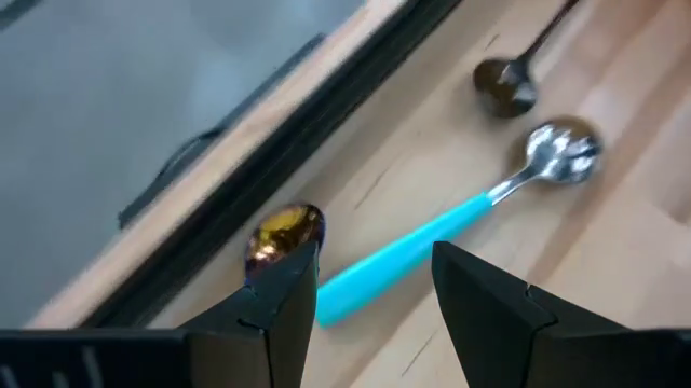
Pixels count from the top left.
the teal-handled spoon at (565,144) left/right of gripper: Right.
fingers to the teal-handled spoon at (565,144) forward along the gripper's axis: 8.8 cm.
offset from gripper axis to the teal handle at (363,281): Left: 0.3 cm / down: 3.8 cm.
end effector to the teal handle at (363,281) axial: 4.4 cm.
